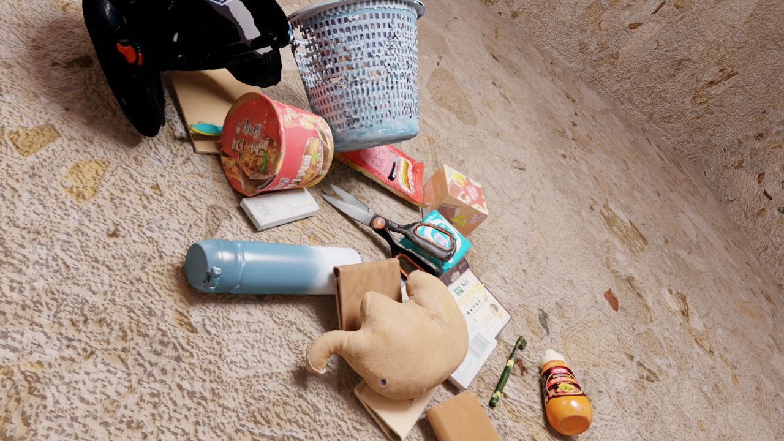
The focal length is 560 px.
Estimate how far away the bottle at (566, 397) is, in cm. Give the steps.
Edges: (545, 351), (585, 431)
Physical size across the view ~ 14.0 cm
Apparent size = sqrt((585 - 545)**2 + (431 - 351)**2) = 89 px
Depth = focal length * physical size / apparent size = 560 * 14.0 / 89 = 88.1 cm
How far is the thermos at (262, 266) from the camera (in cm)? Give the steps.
Edges: (185, 259), (362, 262)
Physical size across the view ~ 21.6 cm
Apparent size = sqrt((362 - 185)**2 + (262 - 259)**2) = 177 px
Depth = focal length * physical size / apparent size = 560 * 21.6 / 177 = 68.3 cm
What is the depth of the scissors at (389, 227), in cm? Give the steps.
Edges: (322, 195), (456, 247)
Physical size across the view ~ 22.4 cm
Apparent size = sqrt((456 - 322)**2 + (247 - 195)**2) = 144 px
Depth = focal length * physical size / apparent size = 560 * 22.4 / 144 = 87.1 cm
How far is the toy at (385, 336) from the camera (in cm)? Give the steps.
Edges: (316, 373), (425, 272)
Physical size across the view ~ 18.1 cm
Apparent size = sqrt((425 - 316)**2 + (373 - 272)**2) = 149 px
Depth = focal length * physical size / apparent size = 560 * 18.1 / 149 = 68.0 cm
